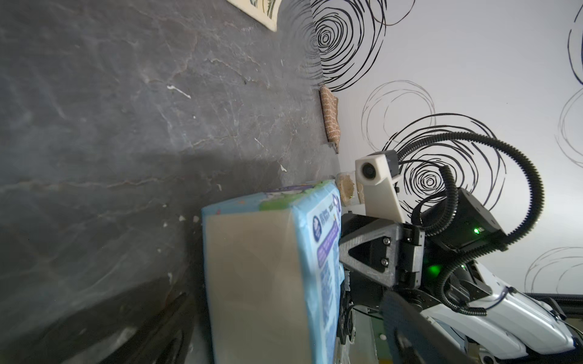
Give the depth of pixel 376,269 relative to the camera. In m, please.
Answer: 0.220
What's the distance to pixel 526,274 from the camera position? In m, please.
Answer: 0.548
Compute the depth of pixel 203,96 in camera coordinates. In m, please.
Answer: 0.138
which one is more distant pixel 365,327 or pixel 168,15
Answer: pixel 365,327
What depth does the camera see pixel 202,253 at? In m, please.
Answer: 0.118
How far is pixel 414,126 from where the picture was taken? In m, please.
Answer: 0.575
